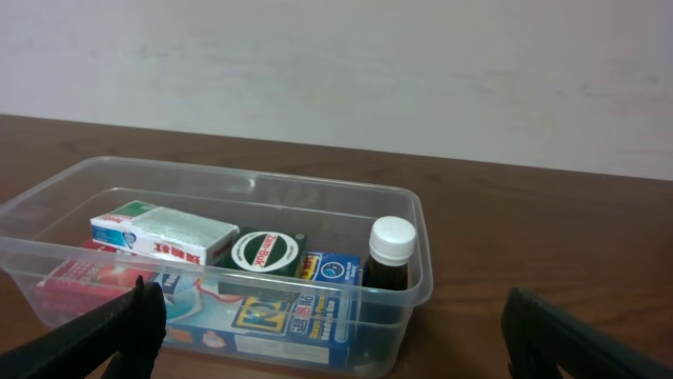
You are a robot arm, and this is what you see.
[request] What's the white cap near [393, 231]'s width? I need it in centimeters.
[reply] Roughly 3.0 cm.
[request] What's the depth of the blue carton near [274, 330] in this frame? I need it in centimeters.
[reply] Roughly 24.3 cm.
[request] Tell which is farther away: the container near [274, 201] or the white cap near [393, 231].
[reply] The container.
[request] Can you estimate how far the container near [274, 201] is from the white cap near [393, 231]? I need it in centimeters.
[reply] Roughly 14.4 cm.
